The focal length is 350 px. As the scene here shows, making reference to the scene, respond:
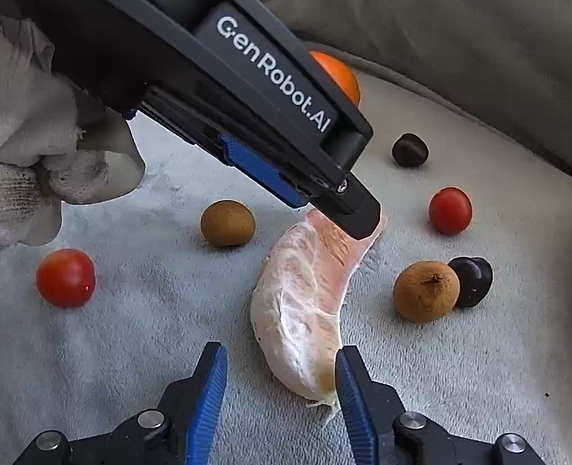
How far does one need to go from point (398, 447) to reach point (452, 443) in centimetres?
1.3

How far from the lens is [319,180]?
0.084 m

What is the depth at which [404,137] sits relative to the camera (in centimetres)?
21.7

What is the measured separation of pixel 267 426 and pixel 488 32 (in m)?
0.296

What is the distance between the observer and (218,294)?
157 mm

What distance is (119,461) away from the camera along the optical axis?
0.056 m

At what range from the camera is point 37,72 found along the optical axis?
60 millimetres

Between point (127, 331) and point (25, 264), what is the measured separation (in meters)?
0.100

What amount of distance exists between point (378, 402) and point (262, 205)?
0.450ft

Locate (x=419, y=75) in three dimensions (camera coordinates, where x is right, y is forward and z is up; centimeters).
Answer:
(12.7, 29.1, 15.2)

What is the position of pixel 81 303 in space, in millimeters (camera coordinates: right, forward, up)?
(-104, 152, -34)

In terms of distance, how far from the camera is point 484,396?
0.117m

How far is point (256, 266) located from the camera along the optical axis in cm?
16.9

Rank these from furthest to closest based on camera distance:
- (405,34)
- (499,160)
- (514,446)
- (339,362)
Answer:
(405,34), (499,160), (339,362), (514,446)

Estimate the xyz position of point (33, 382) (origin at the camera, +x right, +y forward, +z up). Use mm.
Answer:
(-122, 123, -69)

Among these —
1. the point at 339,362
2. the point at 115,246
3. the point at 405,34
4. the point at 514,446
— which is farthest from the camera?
the point at 405,34

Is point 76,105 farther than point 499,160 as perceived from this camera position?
No

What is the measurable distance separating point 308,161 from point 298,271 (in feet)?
0.234

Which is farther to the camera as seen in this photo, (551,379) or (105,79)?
(551,379)

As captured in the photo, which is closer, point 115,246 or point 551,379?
point 551,379

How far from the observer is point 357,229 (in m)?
0.139

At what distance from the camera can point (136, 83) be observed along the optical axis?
0.083m

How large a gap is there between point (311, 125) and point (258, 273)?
10.4cm
